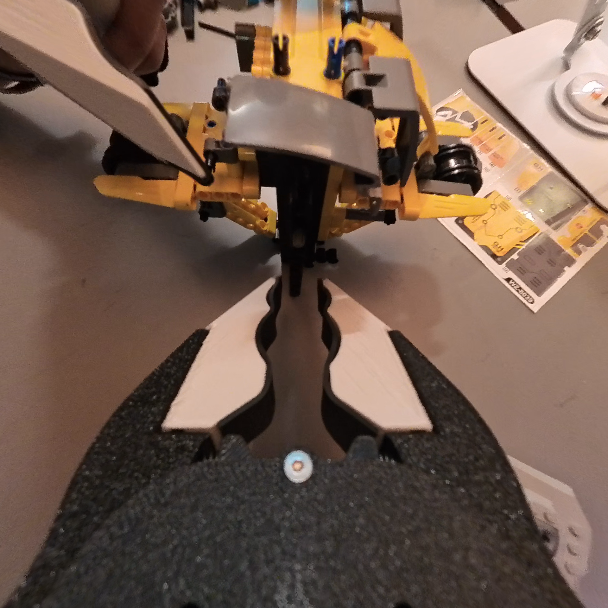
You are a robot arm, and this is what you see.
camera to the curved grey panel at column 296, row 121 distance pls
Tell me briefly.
6.7cm.
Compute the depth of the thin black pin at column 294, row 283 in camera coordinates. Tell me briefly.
Estimated at 17.3cm.
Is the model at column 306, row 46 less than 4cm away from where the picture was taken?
no
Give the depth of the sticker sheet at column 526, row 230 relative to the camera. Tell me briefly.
About 21.4cm.
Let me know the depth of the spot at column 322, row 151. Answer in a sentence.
I'd estimate 6.7cm.
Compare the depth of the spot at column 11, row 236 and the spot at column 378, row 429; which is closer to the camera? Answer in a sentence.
I'd say the spot at column 378, row 429.
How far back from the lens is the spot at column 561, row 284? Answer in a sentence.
The spot at column 561, row 284 sits about 20.1cm away.
